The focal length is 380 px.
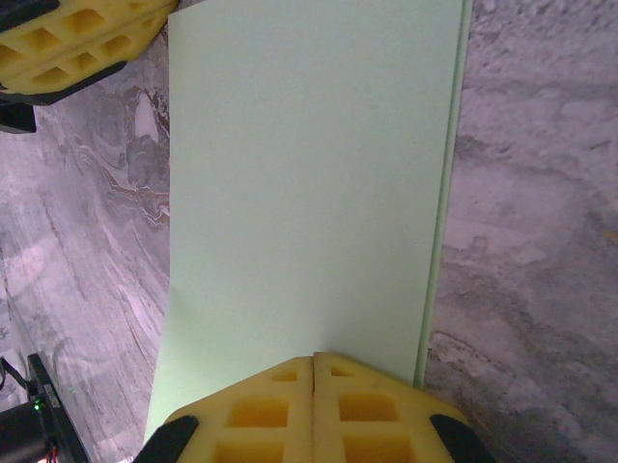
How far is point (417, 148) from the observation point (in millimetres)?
69

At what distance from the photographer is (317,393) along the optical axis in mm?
72

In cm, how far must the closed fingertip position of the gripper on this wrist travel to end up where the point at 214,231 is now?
5.5

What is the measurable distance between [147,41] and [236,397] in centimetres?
12.0

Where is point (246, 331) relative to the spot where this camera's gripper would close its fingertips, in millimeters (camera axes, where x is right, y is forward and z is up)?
(-20, 21, 5)

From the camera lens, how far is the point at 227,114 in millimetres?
108

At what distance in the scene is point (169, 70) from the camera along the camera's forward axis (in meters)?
0.13

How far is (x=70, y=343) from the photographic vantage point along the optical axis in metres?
0.31

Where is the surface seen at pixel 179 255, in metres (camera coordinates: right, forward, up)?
(-0.049, 0.141, -0.009)

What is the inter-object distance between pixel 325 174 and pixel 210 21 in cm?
6.1

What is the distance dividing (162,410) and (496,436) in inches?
6.24

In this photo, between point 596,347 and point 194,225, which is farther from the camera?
point 194,225

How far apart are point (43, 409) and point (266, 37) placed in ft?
1.54

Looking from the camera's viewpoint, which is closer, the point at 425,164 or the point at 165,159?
the point at 425,164

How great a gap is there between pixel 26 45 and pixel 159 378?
13.8 centimetres

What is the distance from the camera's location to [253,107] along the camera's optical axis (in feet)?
0.33

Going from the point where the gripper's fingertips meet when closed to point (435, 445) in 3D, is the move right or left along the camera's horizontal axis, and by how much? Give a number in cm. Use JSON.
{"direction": "right", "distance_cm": 1.8}

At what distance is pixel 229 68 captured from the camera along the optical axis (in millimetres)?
104

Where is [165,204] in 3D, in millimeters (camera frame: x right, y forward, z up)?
(-56, 145, 11)

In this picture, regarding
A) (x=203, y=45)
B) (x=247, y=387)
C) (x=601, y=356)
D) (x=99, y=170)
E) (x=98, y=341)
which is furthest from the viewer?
(x=98, y=341)

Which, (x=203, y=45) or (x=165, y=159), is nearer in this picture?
(x=203, y=45)

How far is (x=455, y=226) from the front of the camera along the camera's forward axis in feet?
0.22

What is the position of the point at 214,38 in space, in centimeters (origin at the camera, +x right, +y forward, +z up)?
(-2.7, 10.7, 5.5)

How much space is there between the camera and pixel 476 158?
0.06 meters

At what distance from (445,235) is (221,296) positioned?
7.9 cm

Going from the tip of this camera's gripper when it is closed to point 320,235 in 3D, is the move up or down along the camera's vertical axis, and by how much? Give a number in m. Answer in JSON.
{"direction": "up", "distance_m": 0.034}

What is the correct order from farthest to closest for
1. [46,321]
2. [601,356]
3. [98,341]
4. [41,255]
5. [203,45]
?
1. [46,321]
2. [41,255]
3. [98,341]
4. [203,45]
5. [601,356]
